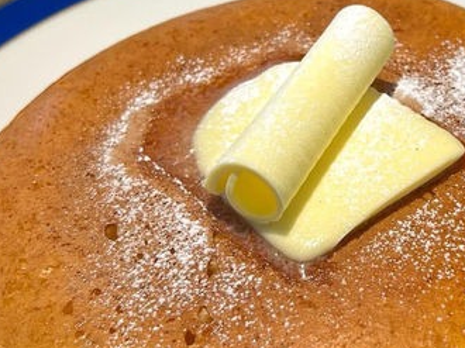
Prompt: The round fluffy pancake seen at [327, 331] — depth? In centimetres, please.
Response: 31.5 cm.

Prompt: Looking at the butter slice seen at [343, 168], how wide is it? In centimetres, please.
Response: 4.6 cm.

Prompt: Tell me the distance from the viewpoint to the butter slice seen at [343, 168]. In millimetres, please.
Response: 341 mm.

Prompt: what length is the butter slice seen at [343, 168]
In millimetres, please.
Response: 71 mm.

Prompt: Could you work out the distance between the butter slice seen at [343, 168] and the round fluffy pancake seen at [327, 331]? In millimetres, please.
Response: 49 mm.

